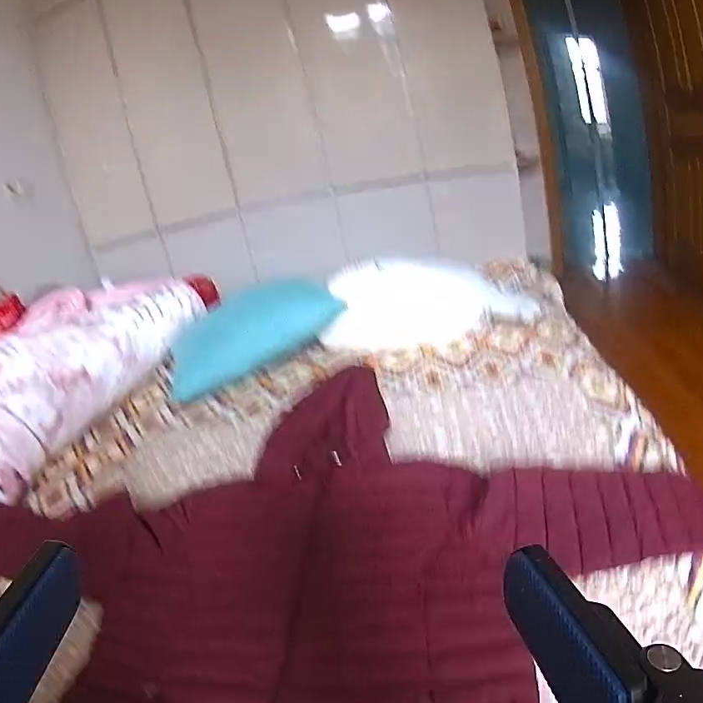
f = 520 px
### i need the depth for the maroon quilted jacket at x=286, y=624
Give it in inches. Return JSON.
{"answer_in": 18.4}

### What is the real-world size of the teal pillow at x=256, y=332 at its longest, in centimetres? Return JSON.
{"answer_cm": 39.2}

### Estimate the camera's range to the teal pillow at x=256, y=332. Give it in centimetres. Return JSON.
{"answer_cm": 111.4}

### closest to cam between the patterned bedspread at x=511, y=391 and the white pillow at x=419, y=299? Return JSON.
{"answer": "patterned bedspread"}

